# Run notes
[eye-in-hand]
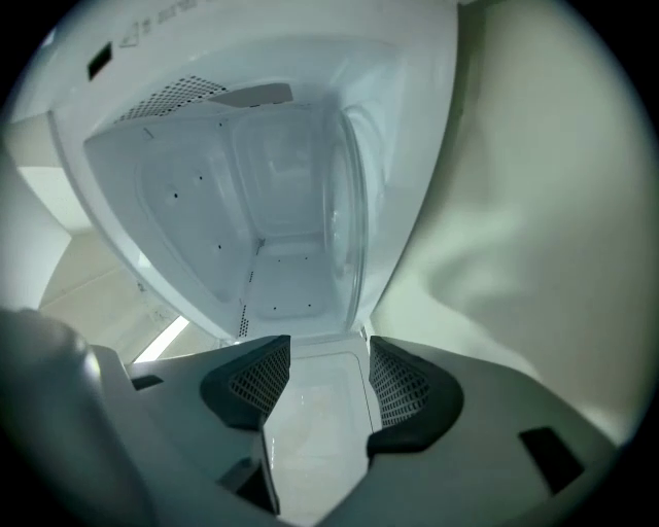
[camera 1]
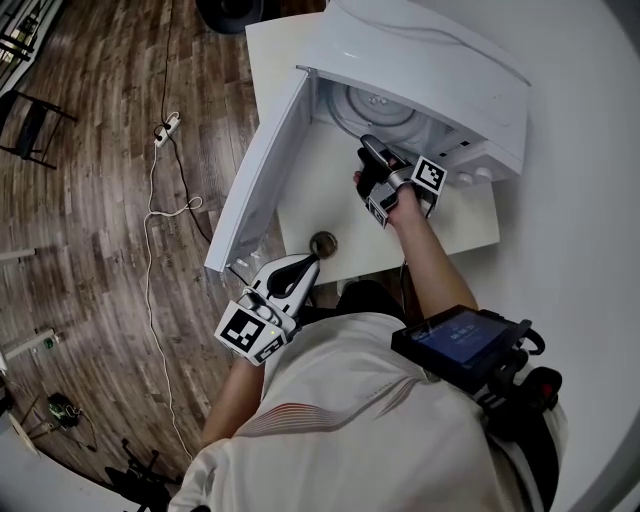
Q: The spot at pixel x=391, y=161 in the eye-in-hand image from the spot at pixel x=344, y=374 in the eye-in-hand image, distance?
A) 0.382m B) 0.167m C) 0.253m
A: C) 0.253m
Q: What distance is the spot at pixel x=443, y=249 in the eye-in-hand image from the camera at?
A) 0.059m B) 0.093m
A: B) 0.093m
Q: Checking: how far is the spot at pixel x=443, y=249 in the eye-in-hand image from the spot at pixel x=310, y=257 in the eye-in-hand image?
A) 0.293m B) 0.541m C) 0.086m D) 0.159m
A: A) 0.293m
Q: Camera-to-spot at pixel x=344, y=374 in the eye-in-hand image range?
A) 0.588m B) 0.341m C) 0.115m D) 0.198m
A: D) 0.198m
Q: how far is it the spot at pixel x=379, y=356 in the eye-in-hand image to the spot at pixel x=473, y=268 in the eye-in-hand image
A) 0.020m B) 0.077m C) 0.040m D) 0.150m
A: B) 0.077m
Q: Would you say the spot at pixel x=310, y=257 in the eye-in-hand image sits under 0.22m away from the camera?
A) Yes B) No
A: B) No
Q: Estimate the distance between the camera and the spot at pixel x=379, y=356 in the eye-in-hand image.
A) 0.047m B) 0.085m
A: B) 0.085m
